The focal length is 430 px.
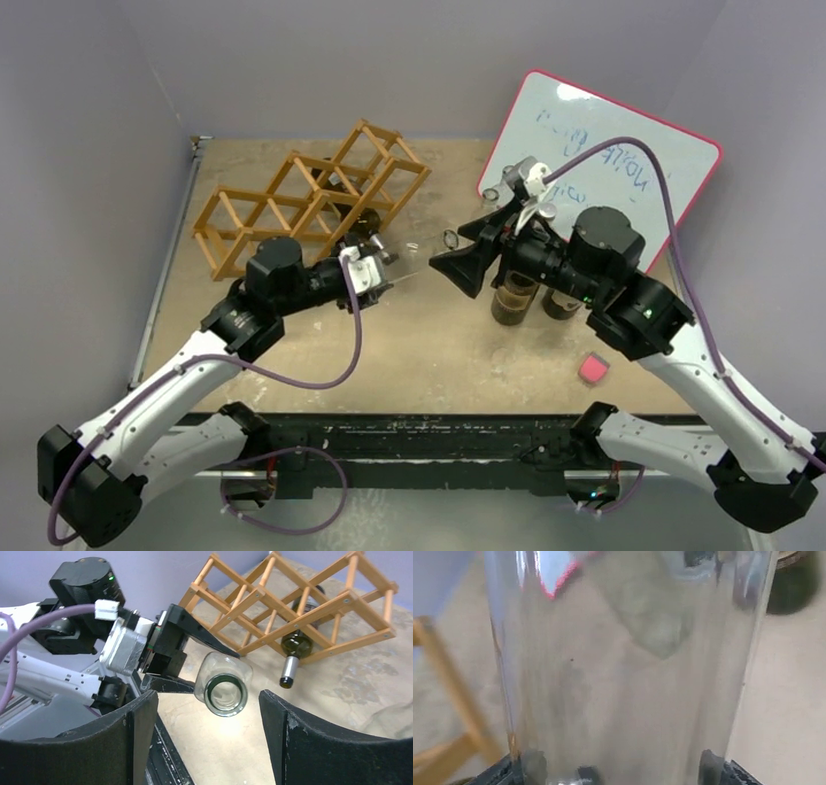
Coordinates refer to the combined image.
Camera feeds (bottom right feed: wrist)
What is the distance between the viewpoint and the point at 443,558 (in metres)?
0.666

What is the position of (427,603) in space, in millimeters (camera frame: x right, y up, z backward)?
(-282, 94, -656)

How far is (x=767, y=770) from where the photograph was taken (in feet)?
1.152

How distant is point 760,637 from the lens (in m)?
0.411

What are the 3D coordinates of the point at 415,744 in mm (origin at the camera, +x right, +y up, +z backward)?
(-257, -97, -555)

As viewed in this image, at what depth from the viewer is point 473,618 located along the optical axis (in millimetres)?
620

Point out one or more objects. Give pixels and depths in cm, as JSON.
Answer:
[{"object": "wine bottle", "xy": [795, 583], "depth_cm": 36.8}]

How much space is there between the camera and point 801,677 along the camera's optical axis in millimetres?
374

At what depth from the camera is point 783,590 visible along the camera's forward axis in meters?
0.376

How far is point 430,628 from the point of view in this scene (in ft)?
1.235

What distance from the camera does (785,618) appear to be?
40.7cm
